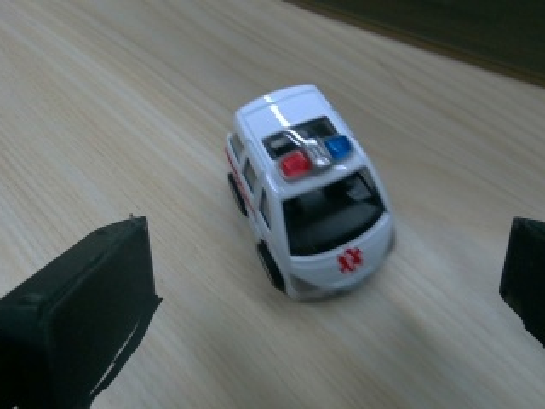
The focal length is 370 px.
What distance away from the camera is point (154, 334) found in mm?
121

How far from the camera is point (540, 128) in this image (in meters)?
0.151

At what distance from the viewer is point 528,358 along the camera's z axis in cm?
11.0

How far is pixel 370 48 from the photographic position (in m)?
0.178

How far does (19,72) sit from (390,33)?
17.8 centimetres

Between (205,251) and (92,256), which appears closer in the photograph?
(92,256)

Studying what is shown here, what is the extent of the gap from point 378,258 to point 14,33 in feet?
0.672

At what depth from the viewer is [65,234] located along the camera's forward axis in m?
0.138

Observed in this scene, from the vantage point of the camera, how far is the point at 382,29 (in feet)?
0.604

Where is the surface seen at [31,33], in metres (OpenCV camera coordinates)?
(-0.119, -0.085, 0.189)

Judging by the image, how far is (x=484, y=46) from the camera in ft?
0.567

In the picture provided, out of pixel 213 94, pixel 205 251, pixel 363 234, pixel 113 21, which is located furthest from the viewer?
pixel 113 21

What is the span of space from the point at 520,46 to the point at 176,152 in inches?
6.64

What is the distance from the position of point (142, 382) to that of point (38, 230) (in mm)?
68

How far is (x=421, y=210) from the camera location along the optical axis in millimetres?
137

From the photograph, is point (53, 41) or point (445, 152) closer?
point (445, 152)

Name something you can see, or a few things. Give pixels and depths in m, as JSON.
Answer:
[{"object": "ambulance", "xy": [309, 186], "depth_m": 0.101}]

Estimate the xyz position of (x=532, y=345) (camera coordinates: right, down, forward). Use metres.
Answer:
(0.083, 0.045, 0.112)
